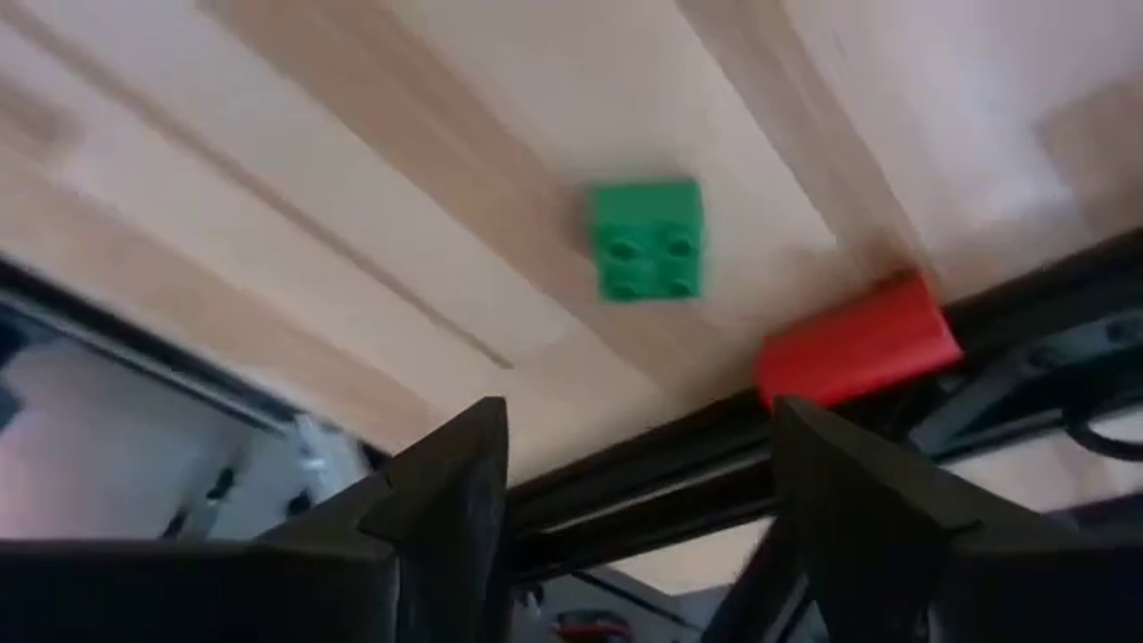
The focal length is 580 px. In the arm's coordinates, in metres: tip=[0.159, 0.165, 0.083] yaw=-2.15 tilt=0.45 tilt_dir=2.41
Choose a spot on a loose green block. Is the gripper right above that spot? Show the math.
Loose green block: pixel (647, 242)
Where the gripper would land: (636, 169)
Gap right in the picture ~ 0.005 m
Gap up in the picture ~ -0.016 m
Picture right, in the arm's axes = (cos(yaw), sin(yaw)) = (cos(-2.15), sin(-2.15)) = (-0.547, -0.837)
Picture up, in the arm's axes = (-sin(yaw), cos(yaw)) = (0.837, -0.547)
Move = gap right * picture right + gap up * picture up = 0.005 * (-0.547, -0.837) + (-0.016) * (0.837, -0.547) = (-0.016, 0.005) m
New position = tip + move = (0.159, 0.165) + (-0.016, 0.005) = (0.143, 0.170) m
Length of the move = sqrt((-0.016)**2 + 0.005**2) = 0.017 m
Lined up (within 0.02 m)? 0.017 < 0.02, so yes
